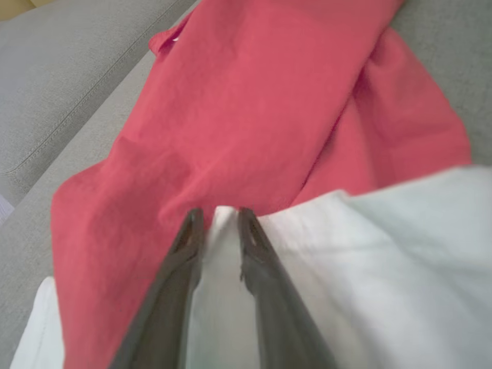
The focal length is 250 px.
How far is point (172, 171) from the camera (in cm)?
11.5
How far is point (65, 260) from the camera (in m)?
0.092
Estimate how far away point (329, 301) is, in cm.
8.1
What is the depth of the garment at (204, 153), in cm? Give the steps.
Real size ≈ 17.2 cm
Edge pixels: (52, 239), (403, 43)
Size in pixels = sqrt((403 - 52)^2 + (239 - 43)^2) = 402 px
Distance = focal length * real size / size in pixels = 250 * 17.2 / 402 = 10.7 cm
